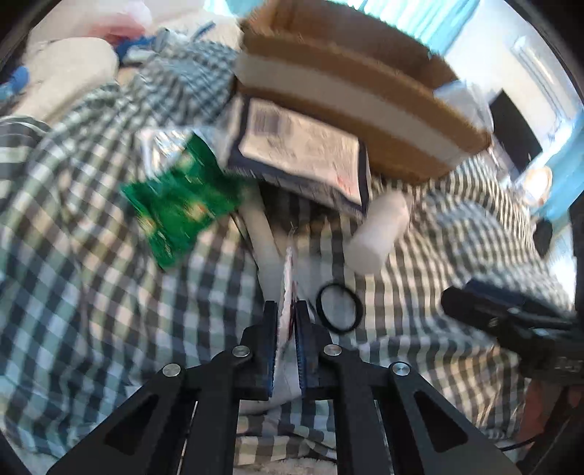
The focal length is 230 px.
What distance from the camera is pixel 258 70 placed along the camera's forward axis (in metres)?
0.13

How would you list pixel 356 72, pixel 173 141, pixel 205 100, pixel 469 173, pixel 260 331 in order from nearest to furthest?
pixel 260 331, pixel 356 72, pixel 173 141, pixel 205 100, pixel 469 173

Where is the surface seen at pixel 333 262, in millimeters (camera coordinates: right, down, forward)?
(39, 11, 177)

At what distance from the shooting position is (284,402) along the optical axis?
0.11m

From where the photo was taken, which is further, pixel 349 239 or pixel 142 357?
pixel 349 239

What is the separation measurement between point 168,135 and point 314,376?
0.20m

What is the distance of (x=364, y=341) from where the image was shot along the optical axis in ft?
0.50

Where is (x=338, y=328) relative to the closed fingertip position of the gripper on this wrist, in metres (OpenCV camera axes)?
(0.039, 0.023, 0.023)

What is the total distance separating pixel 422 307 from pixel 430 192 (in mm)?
189

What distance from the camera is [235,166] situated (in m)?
0.13

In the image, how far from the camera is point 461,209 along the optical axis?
0.25 metres

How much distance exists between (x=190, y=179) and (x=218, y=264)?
0.06 m

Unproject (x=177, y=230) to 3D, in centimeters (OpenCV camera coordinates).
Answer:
(-7.4, -1.3, 14.3)

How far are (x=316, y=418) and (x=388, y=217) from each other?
170 millimetres

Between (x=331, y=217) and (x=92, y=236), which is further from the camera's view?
(x=331, y=217)

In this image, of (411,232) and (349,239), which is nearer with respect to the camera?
(349,239)

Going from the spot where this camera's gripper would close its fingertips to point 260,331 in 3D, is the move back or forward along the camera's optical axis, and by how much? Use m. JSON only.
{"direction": "back", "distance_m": 0.040}

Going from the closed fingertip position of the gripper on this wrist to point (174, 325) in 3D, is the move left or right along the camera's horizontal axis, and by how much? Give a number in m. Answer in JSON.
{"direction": "left", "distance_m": 0.068}

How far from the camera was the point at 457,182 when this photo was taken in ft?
0.87

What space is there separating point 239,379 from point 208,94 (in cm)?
27.8

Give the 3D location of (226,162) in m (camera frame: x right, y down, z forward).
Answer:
(-0.037, -0.055, 0.132)

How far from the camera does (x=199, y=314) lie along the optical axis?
133 mm

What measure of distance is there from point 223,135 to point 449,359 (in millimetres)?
249

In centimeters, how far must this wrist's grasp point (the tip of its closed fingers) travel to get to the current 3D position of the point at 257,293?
3.1

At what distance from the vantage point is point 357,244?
0.17m

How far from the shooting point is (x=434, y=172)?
218mm

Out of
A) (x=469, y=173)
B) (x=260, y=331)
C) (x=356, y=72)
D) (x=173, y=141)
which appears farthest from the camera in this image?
(x=469, y=173)
